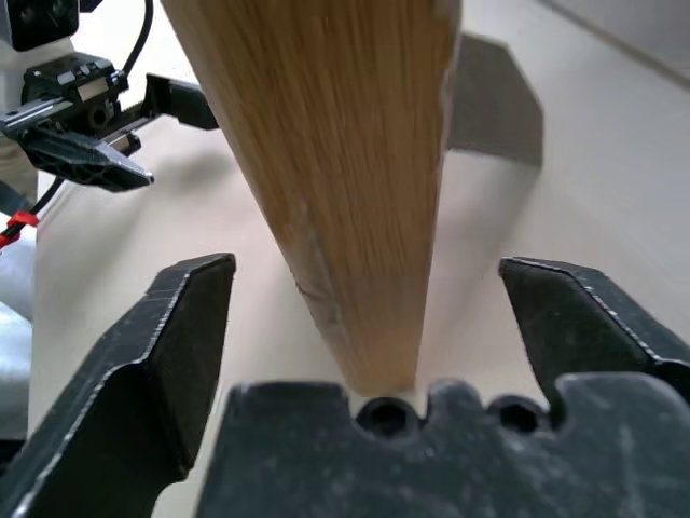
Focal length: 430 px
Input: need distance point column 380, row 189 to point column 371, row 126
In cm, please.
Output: Roughly 1.4 cm
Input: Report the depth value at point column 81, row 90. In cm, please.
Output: Roughly 23.9 cm
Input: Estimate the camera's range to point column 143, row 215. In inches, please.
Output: Roughly 11.0 in
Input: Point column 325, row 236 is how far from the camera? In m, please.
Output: Roughly 0.093 m
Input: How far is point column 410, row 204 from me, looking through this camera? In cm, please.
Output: Roughly 9.0 cm
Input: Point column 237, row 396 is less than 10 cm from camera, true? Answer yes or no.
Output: Yes
